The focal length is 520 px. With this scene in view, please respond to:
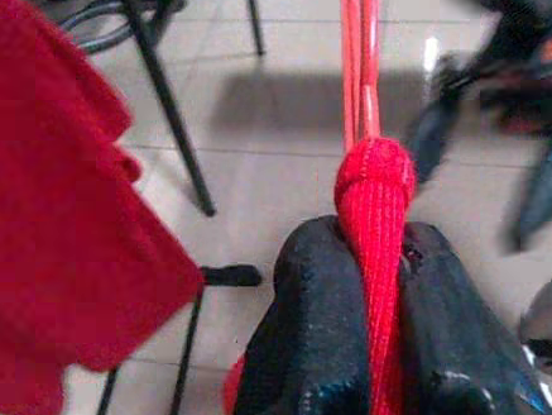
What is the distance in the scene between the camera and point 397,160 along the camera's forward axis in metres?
0.080

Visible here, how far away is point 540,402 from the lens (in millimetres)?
57

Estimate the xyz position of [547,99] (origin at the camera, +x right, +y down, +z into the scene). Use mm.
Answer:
(123, -49, 221)

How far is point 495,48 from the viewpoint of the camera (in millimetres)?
240

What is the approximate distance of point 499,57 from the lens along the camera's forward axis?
0.774 ft

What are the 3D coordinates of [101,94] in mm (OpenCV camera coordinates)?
(-191, -125, 582)

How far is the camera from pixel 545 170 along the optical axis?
0.203 metres

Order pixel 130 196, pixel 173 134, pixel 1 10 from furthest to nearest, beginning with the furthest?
1. pixel 173 134
2. pixel 130 196
3. pixel 1 10

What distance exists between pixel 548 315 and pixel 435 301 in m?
0.601

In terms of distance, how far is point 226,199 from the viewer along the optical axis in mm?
1199

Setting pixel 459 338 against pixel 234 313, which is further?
pixel 234 313

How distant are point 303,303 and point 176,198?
1.185m

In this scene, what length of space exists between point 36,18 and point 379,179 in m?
0.513

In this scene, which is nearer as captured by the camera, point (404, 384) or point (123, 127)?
point (404, 384)

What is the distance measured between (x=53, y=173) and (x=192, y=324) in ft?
1.635

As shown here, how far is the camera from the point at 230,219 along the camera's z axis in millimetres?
1169

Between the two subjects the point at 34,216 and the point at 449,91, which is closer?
the point at 449,91

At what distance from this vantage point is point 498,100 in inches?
9.49

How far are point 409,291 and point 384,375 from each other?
11 mm

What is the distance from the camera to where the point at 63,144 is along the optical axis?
0.576m

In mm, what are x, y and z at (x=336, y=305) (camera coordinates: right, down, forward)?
(8, 12, 63)

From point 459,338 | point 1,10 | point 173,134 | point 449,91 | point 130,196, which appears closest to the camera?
point 459,338

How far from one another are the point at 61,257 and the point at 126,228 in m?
0.087
